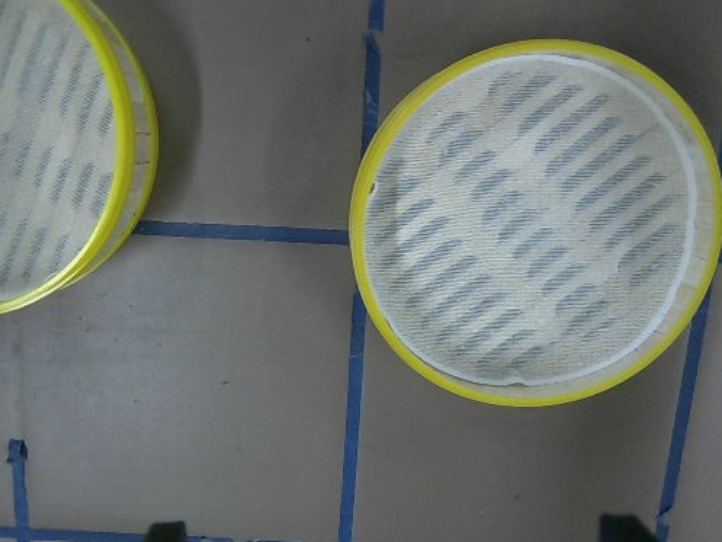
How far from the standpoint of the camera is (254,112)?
1.458 feet

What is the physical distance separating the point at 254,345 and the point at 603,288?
23.8 cm

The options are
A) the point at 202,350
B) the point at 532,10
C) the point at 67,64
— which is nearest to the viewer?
the point at 67,64

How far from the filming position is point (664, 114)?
41.1cm

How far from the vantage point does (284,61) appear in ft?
1.440

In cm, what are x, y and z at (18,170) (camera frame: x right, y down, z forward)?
(-21.6, -6.3, 42.0)

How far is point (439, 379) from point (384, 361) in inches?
2.31

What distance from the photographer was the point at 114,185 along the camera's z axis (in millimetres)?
386

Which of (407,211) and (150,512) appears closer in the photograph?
(407,211)

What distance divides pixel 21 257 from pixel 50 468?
165mm

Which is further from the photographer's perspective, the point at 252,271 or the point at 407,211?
the point at 252,271

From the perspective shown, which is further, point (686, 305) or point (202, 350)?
point (202, 350)

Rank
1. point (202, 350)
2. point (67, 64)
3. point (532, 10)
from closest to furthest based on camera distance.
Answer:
point (67, 64)
point (532, 10)
point (202, 350)

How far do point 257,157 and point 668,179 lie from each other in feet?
0.862

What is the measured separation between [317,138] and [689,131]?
22.5 cm

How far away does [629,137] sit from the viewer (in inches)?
16.88

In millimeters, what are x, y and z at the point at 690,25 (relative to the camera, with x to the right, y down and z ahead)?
(210, -157, 442)

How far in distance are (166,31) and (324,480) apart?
0.329 metres

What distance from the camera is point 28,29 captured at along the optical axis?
0.404 metres

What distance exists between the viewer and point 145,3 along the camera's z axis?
16.90 inches

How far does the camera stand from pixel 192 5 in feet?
1.412

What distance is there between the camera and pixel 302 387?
0.479 metres

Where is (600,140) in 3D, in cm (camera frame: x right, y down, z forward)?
(15.0, -8.2, 43.0)
